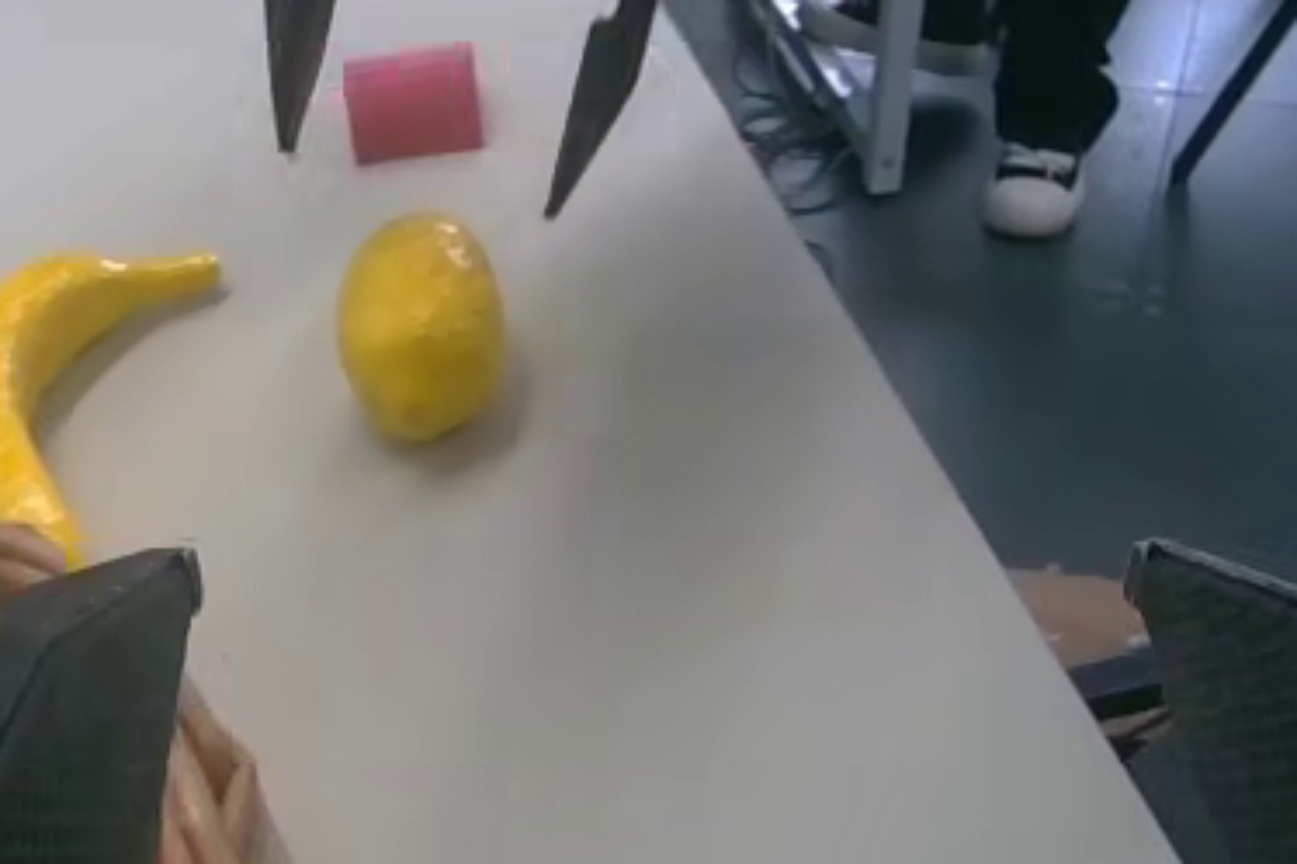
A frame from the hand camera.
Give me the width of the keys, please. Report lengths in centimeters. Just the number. can't see any keys
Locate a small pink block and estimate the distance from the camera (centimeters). [417, 102], 48.4 cm
